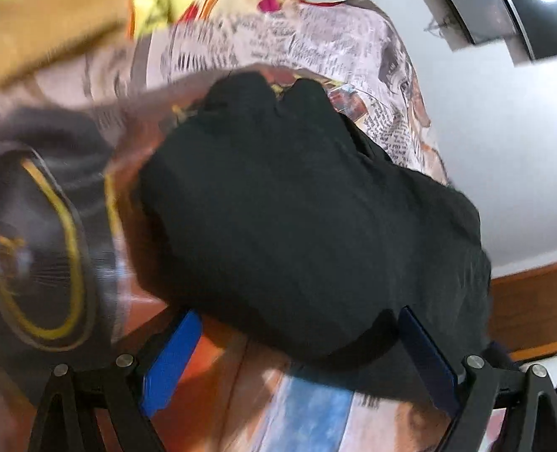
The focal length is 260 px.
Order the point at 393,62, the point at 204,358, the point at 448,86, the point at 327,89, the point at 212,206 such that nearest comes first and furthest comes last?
the point at 212,206
the point at 204,358
the point at 327,89
the point at 393,62
the point at 448,86

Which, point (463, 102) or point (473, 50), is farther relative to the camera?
point (463, 102)

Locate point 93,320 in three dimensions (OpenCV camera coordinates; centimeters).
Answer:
(-8.5, 4.1, 8.8)

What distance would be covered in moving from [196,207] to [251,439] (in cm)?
12.1

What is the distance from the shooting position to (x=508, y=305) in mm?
1363

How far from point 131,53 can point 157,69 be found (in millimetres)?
29

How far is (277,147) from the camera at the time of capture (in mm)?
127

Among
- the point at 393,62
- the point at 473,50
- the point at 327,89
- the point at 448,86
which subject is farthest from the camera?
the point at 448,86

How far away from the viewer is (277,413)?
0.117 metres

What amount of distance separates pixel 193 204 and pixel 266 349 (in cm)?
9.4

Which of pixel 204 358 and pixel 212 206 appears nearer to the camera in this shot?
pixel 212 206

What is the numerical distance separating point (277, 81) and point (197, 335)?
23.2 cm

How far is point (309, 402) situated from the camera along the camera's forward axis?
12.5 cm

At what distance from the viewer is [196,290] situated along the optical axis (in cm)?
10.1

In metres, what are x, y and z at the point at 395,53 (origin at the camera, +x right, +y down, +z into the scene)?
(0.216, -0.339, 0.379)

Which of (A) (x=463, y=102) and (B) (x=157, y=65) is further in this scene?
(A) (x=463, y=102)

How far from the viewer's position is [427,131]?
1.841ft

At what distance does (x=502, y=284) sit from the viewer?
1.510 meters

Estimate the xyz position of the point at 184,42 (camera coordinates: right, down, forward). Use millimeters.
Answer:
(-79, -149, 159)

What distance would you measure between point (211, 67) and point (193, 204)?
0.156 metres

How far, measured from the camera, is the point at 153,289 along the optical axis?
0.366 ft

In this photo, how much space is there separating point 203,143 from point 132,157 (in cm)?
4.3

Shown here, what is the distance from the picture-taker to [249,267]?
9.6 centimetres
